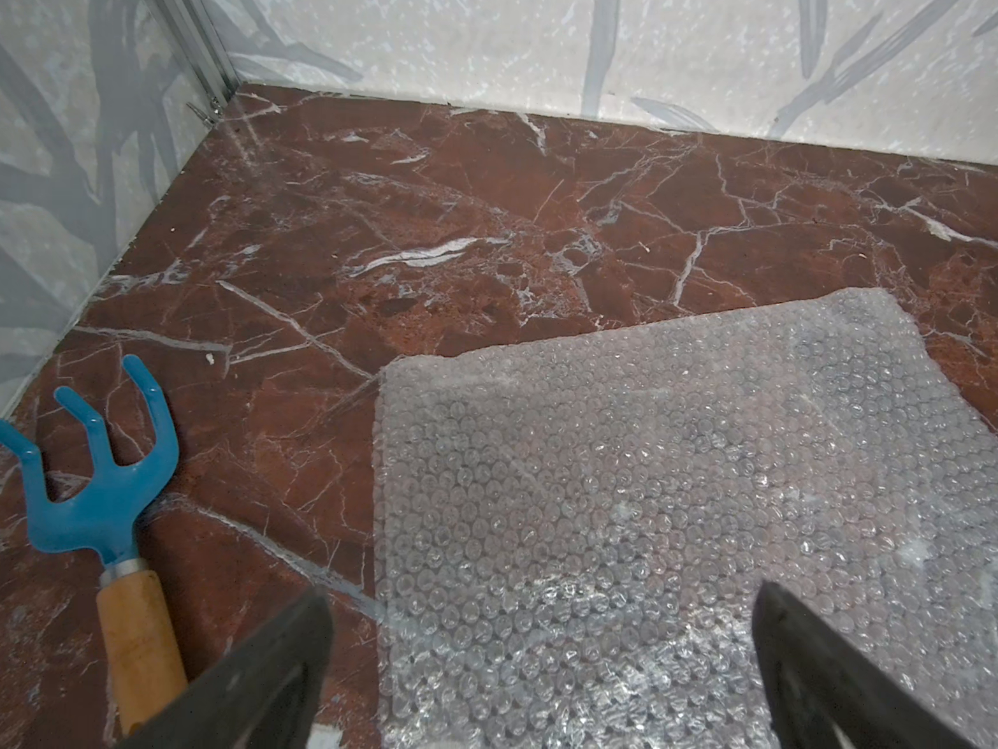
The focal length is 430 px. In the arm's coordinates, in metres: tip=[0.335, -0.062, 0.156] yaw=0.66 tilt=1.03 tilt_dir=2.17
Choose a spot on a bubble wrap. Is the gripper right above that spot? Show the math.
Bubble wrap: pixel (607, 476)
Where the gripper would land: (514, 631)
Gap right in the image ≈ 0.055 m
Gap up in the image ≈ 0.075 m
Image right, in the arm's axes = (cos(yaw), sin(yaw)) = (cos(0.66), sin(0.66)) = (0.790, 0.613)
Image up, in the arm's axes = (-sin(yaw), cos(yaw)) = (-0.613, 0.790)
Move = gap right × image right + gap up × image up = 0.055 × (0.790, 0.613) + 0.075 × (-0.613, 0.790) = (-0.003, 0.093) m
Goal = tip + move = (0.335, -0.062) + (-0.003, 0.093) = (0.332, 0.031) m
Distance to move = √((-0.003)² + 0.093²) = 0.093 m
Lined up (within 0.02 m)? 0.093 ≥ 0.02, so no
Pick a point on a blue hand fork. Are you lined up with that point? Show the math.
Blue hand fork: pixel (89, 521)
Where the gripper would land: (514, 631)
Gap right in the image ≈ -0.220 m
Gap up in the image ≈ 0.046 m
Image right, in the arm's axes = (cos(yaw), sin(yaw)) = (cos(0.66), sin(0.66)) = (0.790, 0.613)
Image up, in the arm's axes = (-sin(yaw), cos(yaw)) = (-0.613, 0.790)
Move = gap right × image right + gap up × image up = -0.220 × (0.790, 0.613) + 0.046 × (-0.613, 0.790) = (-0.202, -0.099) m
Goal = tip + move = (0.335, -0.062) + (-0.202, -0.099) = (0.133, -0.161) m
Distance to move = √((-0.202)² + (-0.099)²) = 0.225 m
Lined up (within 0.02 m)? 0.225 ≥ 0.02, so no
